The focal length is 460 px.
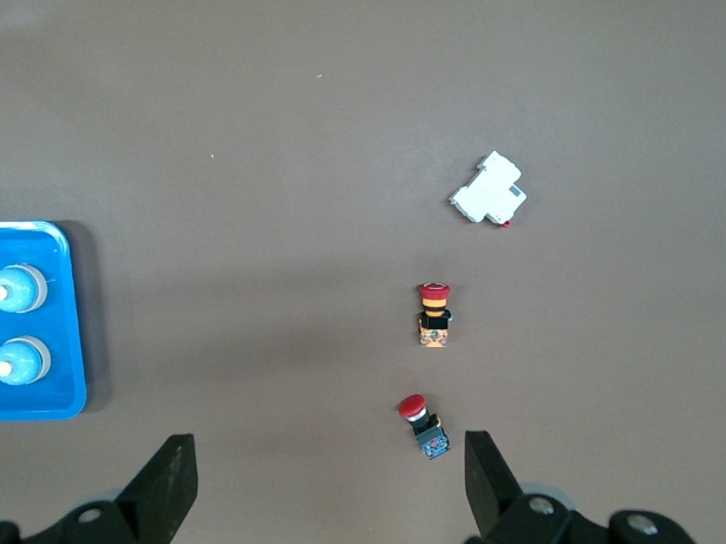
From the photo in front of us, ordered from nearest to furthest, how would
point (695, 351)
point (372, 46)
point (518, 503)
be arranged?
1. point (518, 503)
2. point (372, 46)
3. point (695, 351)

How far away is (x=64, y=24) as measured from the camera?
0.562m

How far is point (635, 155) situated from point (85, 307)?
738mm

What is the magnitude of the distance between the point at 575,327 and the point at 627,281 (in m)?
0.087

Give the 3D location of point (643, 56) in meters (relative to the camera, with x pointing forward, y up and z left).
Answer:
(0.548, 0.260, -0.338)

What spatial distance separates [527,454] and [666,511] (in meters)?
0.210

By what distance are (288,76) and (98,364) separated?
0.460 metres

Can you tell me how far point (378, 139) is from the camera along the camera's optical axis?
0.570 metres

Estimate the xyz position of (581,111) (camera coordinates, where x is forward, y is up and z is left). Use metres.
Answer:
(0.559, 0.197, -0.268)

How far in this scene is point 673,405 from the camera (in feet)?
1.979

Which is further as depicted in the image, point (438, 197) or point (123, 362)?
point (123, 362)

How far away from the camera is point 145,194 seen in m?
0.586

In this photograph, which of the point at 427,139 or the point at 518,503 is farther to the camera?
the point at 427,139

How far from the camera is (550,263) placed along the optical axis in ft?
1.916

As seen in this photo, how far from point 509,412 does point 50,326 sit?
2.070 feet

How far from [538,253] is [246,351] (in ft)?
1.323

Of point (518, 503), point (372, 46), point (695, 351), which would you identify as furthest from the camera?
point (695, 351)

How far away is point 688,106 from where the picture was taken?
1.817 ft

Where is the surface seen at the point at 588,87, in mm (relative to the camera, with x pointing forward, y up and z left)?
(555, 224, -275)

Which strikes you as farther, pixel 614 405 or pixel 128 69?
pixel 614 405

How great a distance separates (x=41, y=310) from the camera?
1.994 ft

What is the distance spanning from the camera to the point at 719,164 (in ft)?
1.842

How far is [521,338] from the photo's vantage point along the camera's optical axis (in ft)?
1.961
